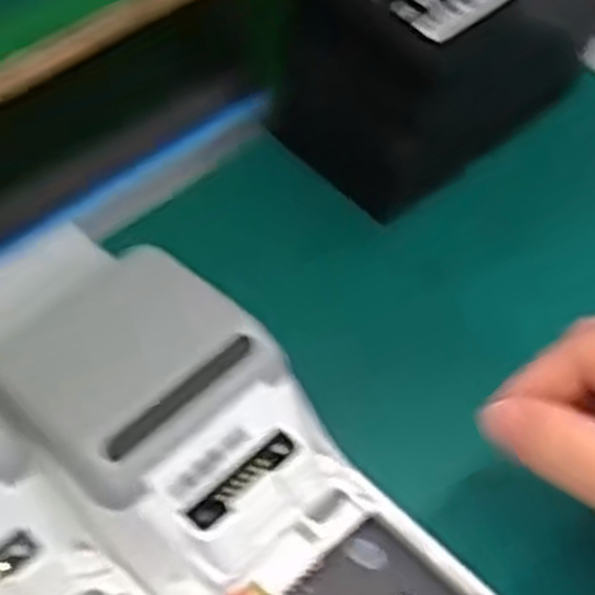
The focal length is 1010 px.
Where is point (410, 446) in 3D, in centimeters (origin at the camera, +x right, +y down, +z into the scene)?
(5.1, 6.7, 45.0)

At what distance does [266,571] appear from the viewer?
0.32 metres

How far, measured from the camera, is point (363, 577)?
333mm

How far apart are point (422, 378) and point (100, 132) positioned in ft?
0.60

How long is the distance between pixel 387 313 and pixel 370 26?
13.2cm

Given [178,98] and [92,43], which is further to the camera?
[178,98]

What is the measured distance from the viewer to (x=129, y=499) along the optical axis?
30.0 cm

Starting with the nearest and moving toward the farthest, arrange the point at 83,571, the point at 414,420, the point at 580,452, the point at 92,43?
1. the point at 580,452
2. the point at 83,571
3. the point at 92,43
4. the point at 414,420

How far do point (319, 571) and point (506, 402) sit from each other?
0.09m

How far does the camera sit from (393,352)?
450mm

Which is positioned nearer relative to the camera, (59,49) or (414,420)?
(59,49)

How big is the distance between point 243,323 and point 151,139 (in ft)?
0.55

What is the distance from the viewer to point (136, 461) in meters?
0.30

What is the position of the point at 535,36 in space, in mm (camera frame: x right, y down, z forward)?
(96, -104, 412)

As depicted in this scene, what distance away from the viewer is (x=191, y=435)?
12.24 inches

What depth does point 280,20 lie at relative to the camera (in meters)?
0.41

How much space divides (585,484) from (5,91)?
220 millimetres

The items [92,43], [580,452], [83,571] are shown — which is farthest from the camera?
[92,43]

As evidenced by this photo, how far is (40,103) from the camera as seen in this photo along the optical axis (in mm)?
462

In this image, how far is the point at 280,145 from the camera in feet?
1.50

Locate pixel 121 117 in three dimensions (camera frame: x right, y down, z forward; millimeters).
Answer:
(-80, -82, 467)

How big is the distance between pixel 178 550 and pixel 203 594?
21 mm
